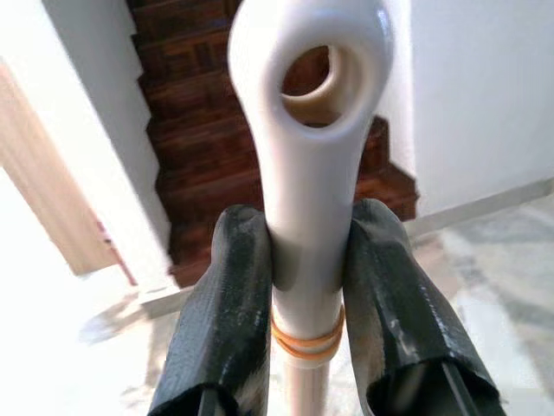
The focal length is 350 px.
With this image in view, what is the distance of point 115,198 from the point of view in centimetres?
96.4

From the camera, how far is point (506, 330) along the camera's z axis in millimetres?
862

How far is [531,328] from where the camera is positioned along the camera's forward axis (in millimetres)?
855

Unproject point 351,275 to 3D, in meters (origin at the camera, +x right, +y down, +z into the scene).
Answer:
(0.016, 0.015, 0.079)

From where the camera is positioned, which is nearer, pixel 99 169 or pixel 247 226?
pixel 247 226

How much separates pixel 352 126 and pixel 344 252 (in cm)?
3.3

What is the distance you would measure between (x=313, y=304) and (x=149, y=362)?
106.1cm

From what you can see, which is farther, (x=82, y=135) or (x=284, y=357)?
(x=82, y=135)

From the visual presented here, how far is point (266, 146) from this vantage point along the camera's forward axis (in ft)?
0.220

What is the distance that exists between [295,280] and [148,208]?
1025 mm

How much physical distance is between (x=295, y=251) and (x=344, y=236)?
0.012 metres

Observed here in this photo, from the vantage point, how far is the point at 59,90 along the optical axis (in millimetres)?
845

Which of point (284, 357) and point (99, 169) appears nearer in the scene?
point (284, 357)

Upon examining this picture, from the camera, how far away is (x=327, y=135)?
6.4 centimetres

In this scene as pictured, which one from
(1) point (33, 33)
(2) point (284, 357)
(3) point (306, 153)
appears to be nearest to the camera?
(3) point (306, 153)

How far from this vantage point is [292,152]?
65mm

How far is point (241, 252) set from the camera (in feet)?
0.246

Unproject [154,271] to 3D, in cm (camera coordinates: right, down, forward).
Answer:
(-38.6, 19.8, 108.5)

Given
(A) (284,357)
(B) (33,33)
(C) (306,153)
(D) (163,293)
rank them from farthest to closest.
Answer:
(D) (163,293) → (B) (33,33) → (A) (284,357) → (C) (306,153)

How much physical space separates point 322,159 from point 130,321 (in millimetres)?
1265

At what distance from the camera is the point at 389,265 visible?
0.070m

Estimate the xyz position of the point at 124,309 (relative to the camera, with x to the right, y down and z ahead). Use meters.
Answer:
(-0.538, 0.355, 1.216)

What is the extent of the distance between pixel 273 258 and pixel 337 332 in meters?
0.036
